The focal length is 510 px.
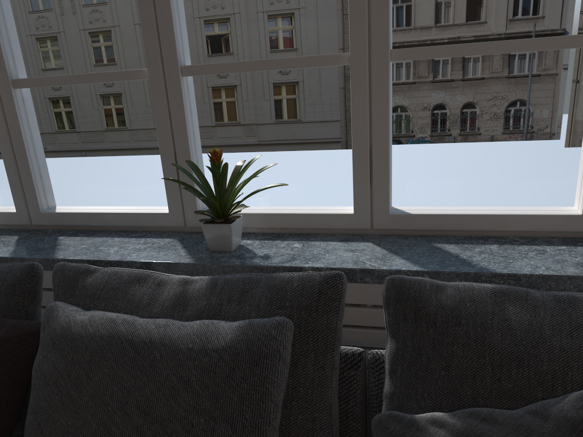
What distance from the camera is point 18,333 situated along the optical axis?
4.18 ft

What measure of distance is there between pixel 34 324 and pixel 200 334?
0.50 m

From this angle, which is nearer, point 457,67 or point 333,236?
point 333,236

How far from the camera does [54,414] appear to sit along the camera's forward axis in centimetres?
114

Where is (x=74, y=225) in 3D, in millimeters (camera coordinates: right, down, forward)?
(-863, 29, 2011)

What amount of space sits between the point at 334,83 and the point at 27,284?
56.0 m

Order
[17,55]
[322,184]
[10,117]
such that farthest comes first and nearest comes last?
[322,184]
[17,55]
[10,117]

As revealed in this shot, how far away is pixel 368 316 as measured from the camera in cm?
145

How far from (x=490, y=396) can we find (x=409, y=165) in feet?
164

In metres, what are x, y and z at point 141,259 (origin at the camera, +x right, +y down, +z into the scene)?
(-0.48, 0.13, 1.61)

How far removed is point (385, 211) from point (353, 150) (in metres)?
0.22

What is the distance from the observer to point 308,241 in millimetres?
1682

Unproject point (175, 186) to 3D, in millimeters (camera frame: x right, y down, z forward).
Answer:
(-419, -116, 1847)

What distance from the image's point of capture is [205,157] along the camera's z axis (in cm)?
5854

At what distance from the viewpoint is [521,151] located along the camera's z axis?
47.0m

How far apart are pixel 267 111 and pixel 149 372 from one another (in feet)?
190

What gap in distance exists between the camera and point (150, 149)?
198 feet

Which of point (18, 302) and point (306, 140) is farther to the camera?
point (306, 140)

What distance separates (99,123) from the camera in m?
60.1

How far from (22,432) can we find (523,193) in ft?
145

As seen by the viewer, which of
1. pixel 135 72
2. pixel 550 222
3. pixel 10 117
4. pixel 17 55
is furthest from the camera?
pixel 17 55

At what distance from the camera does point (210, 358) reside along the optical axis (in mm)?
1086

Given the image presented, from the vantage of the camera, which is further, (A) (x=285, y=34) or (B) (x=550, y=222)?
(A) (x=285, y=34)
